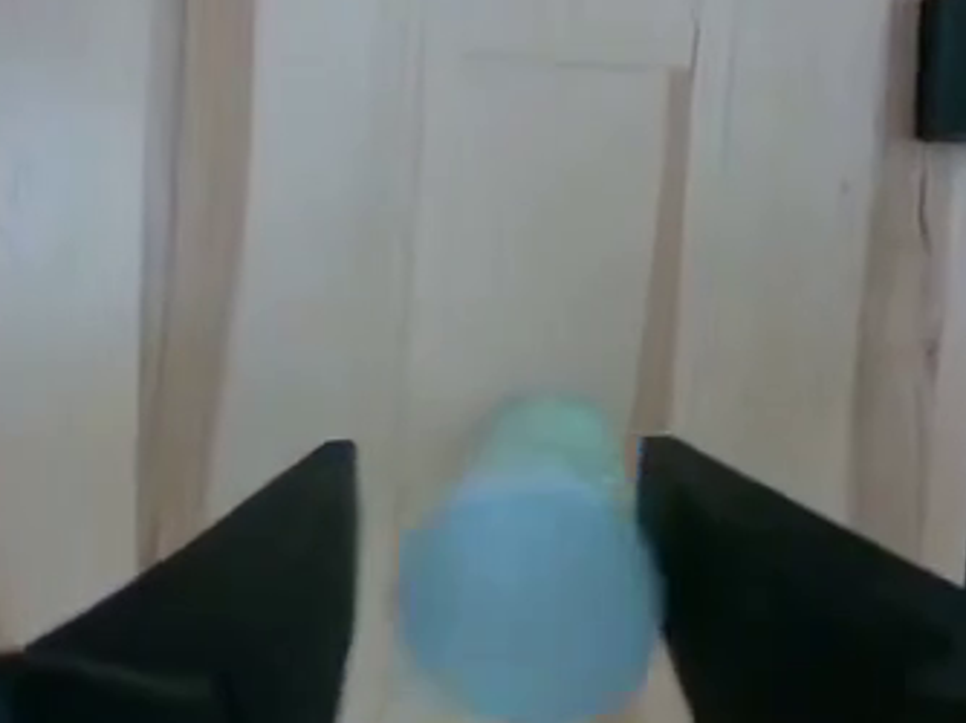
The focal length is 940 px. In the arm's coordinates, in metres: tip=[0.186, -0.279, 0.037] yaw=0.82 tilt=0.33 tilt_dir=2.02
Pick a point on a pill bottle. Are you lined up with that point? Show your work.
Pill bottle: at (530, 591)
Spot straight below the gripper: (510, 483)
Error right in the picture: about -0.001 m
Error up in the picture: about -0.006 m
Picture right, in the arm's axes = (cos(yaw), sin(yaw)) = (cos(0.82), sin(0.82)) = (0.682, 0.731)
Picture up, in the arm's axes = (-sin(yaw), cos(yaw)) = (-0.731, 0.682)
Move = error right * picture right + error up * picture up = -0.001 * (0.682, 0.731) + (-0.006) * (-0.731, 0.682) = (0.004, -0.005) m
Target = tip + move = (0.186, -0.279) + (0.004, -0.005) = (0.190, -0.284) m
Length of the move = sqrt(0.004^2 + (-0.005)^2) = 0.006 m
Lined up (within 0.02 m)? 0.006 < 0.02, so yes
